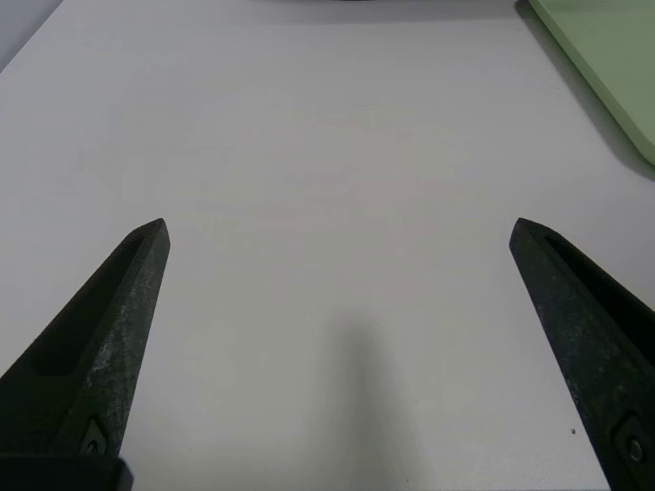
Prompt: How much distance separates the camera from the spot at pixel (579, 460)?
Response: roughly 0.172 m

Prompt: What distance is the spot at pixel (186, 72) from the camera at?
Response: roughly 0.337 m

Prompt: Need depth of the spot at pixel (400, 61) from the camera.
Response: roughly 0.346 m

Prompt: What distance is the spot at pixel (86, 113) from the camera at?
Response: roughly 0.304 m

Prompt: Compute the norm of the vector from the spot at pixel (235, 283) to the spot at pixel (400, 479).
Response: roughly 0.109 m

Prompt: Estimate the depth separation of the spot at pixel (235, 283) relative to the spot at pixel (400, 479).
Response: roughly 0.051 m

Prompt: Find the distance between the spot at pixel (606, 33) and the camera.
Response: roughly 0.371 m

